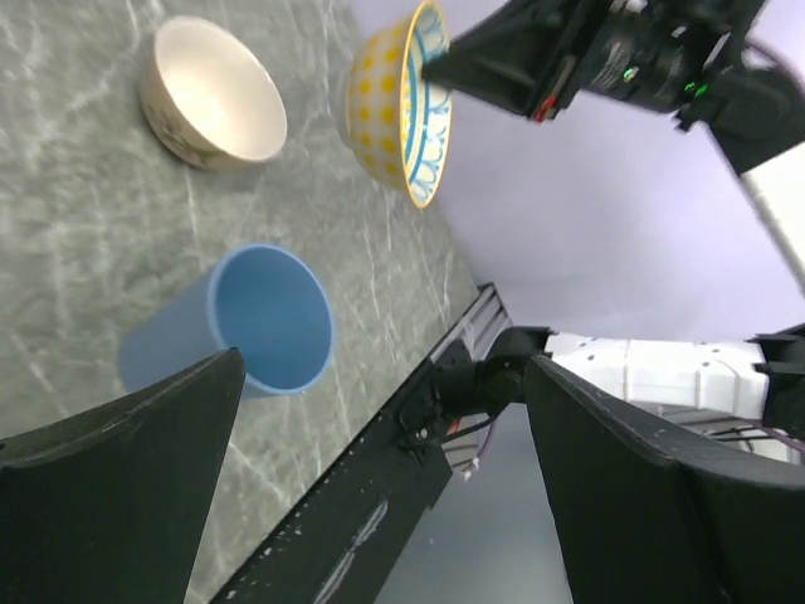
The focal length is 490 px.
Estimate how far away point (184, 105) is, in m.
0.393
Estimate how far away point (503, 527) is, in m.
0.650
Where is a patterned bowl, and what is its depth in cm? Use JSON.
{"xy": [398, 116], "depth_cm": 26.2}
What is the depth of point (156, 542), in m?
0.099
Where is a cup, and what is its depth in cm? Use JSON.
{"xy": [260, 305], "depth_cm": 32.5}
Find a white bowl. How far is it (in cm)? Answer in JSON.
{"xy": [210, 101], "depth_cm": 41.0}
